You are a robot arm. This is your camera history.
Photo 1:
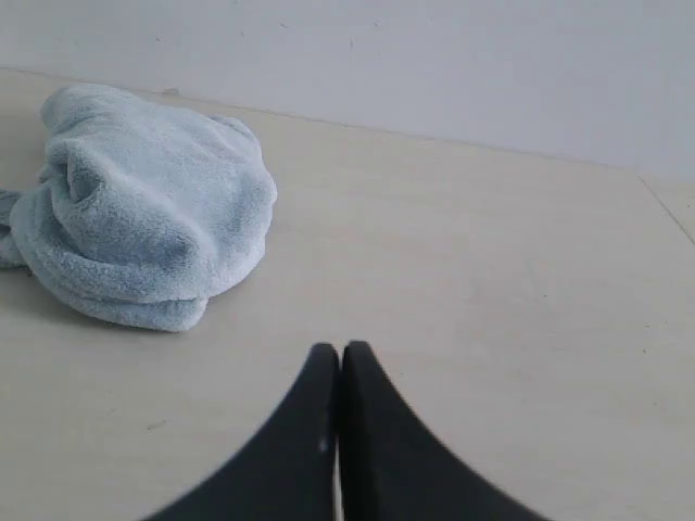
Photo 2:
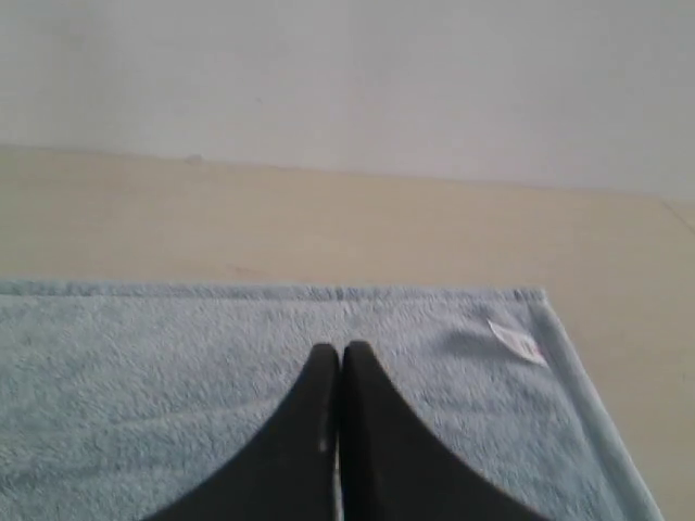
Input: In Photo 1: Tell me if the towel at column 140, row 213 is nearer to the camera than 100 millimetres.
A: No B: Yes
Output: A: No
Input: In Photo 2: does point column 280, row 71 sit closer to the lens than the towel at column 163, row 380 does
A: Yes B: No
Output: B: No
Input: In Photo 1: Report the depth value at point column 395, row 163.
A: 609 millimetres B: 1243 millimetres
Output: A: 609 millimetres
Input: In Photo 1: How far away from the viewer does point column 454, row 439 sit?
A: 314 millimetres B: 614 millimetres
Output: A: 314 millimetres
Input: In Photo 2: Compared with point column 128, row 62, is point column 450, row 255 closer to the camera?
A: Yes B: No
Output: A: Yes
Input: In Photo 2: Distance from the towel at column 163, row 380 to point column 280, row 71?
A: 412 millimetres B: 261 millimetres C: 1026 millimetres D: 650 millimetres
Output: A: 412 millimetres
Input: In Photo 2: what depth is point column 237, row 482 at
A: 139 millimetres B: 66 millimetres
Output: B: 66 millimetres
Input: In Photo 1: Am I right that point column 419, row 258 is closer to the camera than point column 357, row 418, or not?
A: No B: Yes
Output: A: No
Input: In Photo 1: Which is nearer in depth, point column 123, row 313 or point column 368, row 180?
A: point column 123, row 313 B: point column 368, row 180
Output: A: point column 123, row 313
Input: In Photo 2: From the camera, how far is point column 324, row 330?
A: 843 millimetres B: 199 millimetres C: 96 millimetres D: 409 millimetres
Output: D: 409 millimetres
